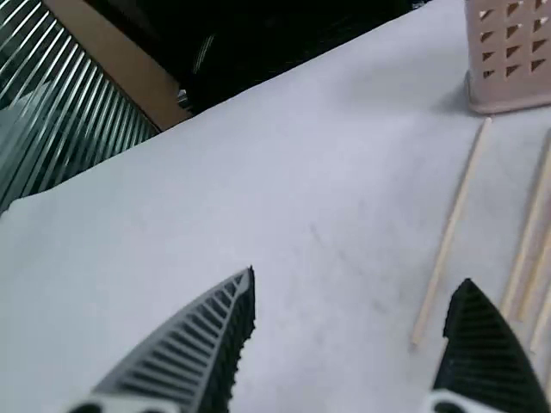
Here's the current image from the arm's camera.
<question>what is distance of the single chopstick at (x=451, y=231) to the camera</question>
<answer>About 0.279 meters.</answer>
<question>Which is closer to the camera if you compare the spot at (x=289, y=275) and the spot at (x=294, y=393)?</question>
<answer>The spot at (x=294, y=393).</answer>
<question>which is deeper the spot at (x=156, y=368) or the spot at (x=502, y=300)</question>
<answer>The spot at (x=502, y=300).</answer>
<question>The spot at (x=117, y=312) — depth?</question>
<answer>About 0.397 meters.</answer>
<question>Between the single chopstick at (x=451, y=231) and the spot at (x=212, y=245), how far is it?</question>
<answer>About 0.220 meters.</answer>
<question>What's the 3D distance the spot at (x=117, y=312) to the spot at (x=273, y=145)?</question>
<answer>About 0.241 meters.</answer>
